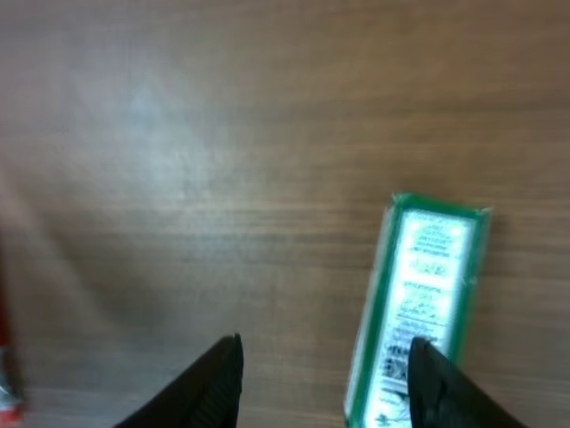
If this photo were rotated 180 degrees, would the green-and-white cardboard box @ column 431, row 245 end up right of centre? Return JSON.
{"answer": "no"}
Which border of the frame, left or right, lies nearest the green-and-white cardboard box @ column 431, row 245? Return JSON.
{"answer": "right"}
